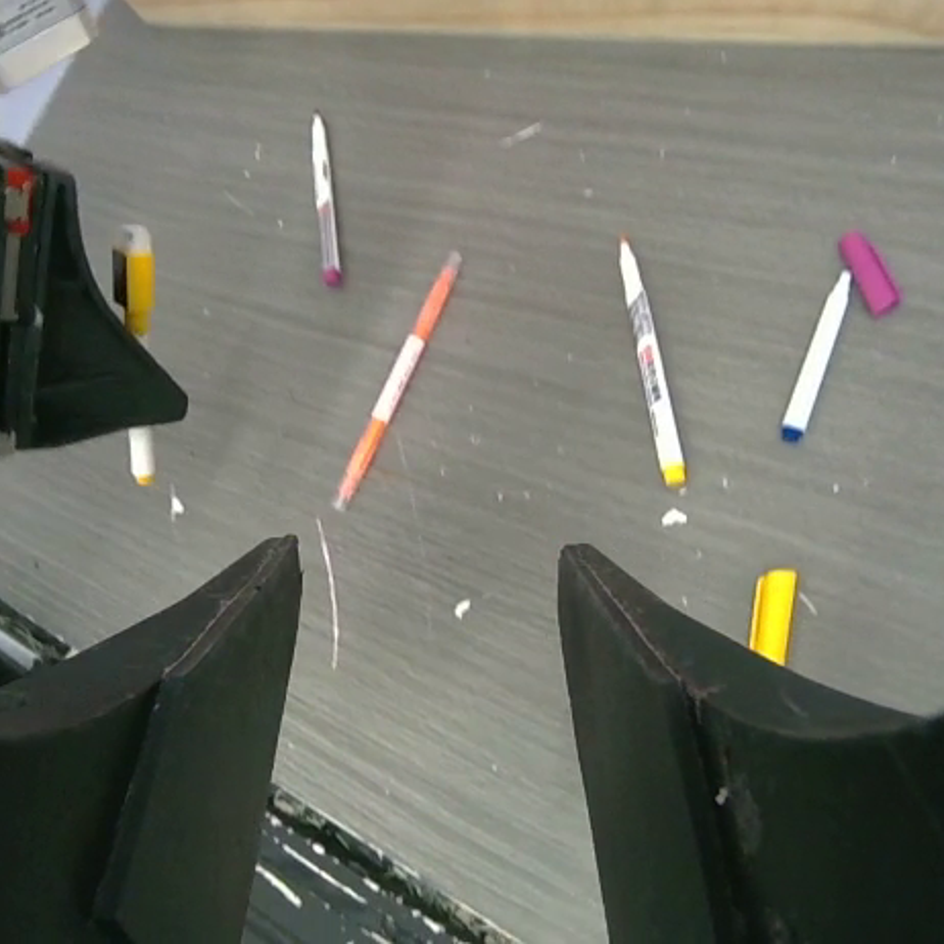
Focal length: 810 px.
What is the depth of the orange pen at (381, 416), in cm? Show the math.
Actual span ≈ 15.5 cm
Opposite edges: (338, 509), (457, 254)
Span in the image = √((457 − 338)² + (509 − 254)²) = 281 px
Distance = focal length × actual span ÷ span in the image = 810 × 15.5 ÷ 281 = 44.7 cm
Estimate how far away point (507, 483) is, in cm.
39.4
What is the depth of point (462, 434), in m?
0.41
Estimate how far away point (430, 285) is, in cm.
44.8
